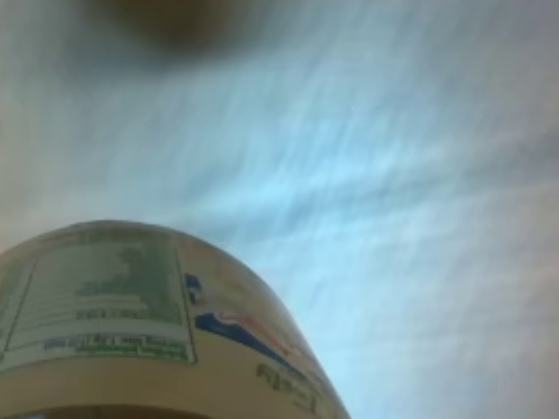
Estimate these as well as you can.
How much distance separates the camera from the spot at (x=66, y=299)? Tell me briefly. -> Relative to the camera, the spot at (x=66, y=299) sits at a depth of 3.3 inches.
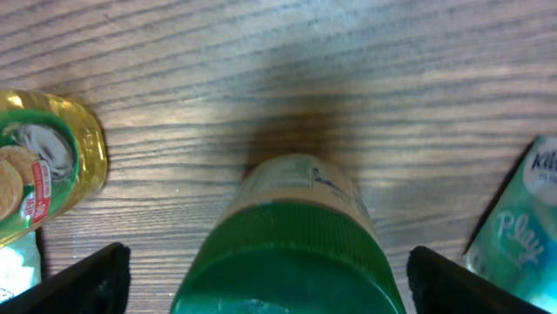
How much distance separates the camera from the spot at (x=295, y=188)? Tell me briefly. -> Relative to the camera, the spot at (x=295, y=188) sits at a depth of 3.9 inches.
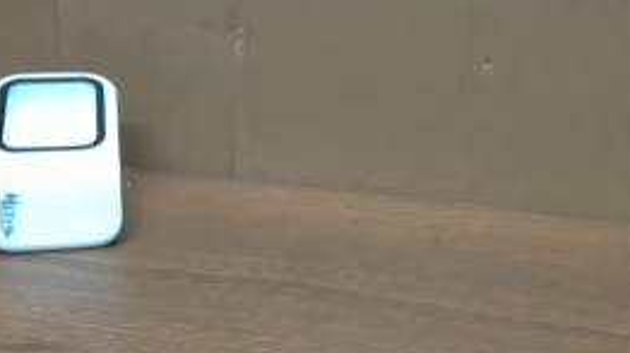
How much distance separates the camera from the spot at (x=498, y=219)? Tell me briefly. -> Relative to the camera, the spot at (x=498, y=219) sits at a depth of 23.7 inches.
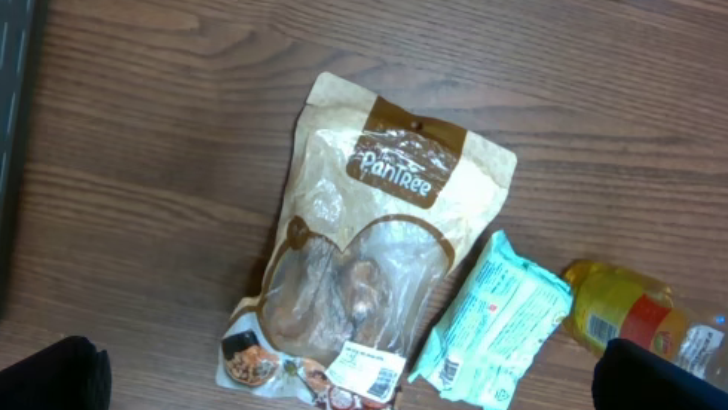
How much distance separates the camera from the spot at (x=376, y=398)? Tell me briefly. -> Relative to the camera, the spot at (x=376, y=398) sits at a depth of 13.3 inches.
